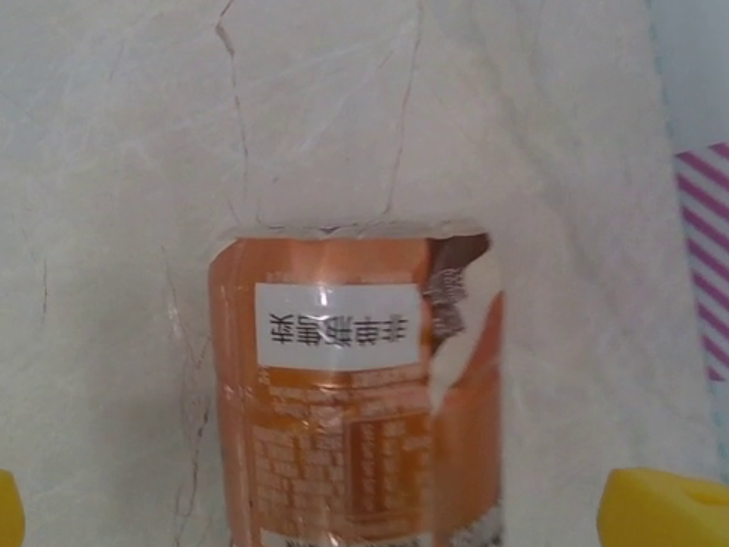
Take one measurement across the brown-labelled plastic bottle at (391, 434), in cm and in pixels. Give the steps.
Real size ≈ 5.4 cm
Edges: (220, 434), (501, 434)
Size in pixels = 501 − 220 = 281 px
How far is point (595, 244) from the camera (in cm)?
19.3
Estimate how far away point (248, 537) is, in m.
0.109
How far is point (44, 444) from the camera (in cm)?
13.4
